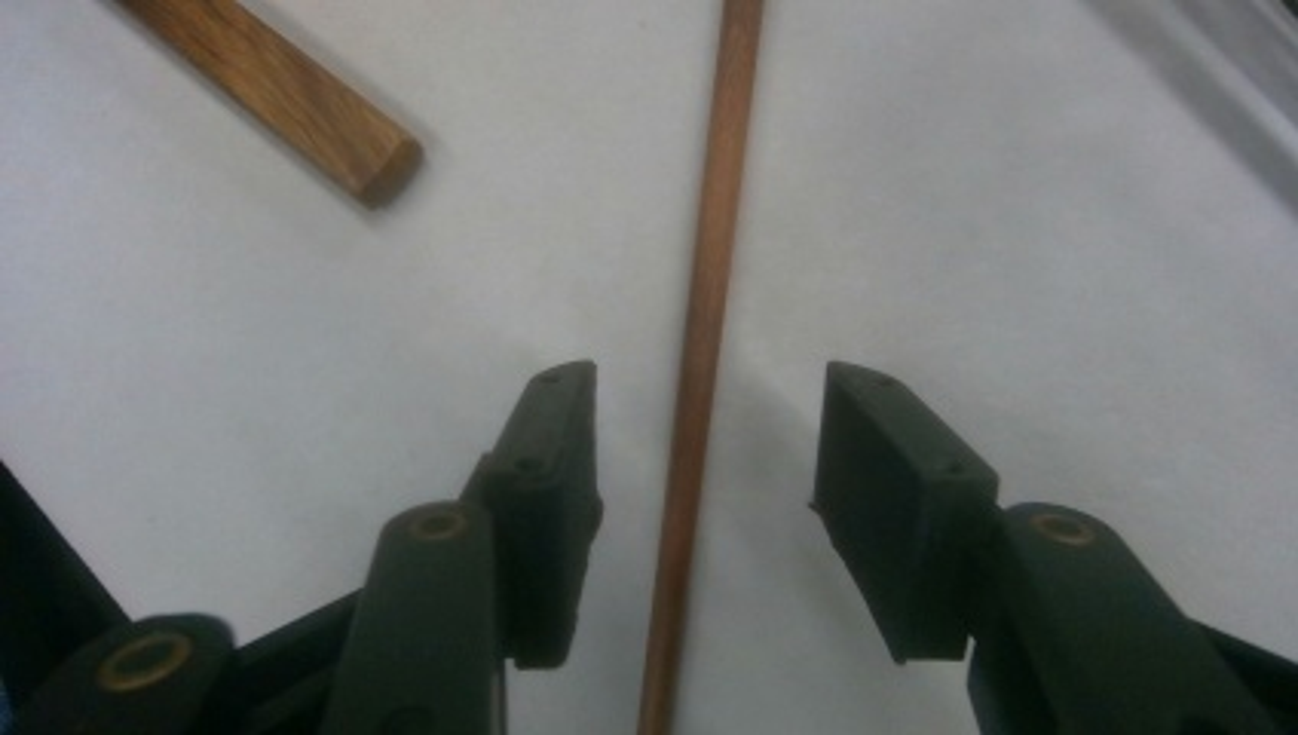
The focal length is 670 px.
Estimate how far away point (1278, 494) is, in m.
0.12
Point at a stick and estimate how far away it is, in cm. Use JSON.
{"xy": [341, 130], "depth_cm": 12.1}
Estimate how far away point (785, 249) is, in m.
0.13
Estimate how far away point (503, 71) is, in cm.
13.1
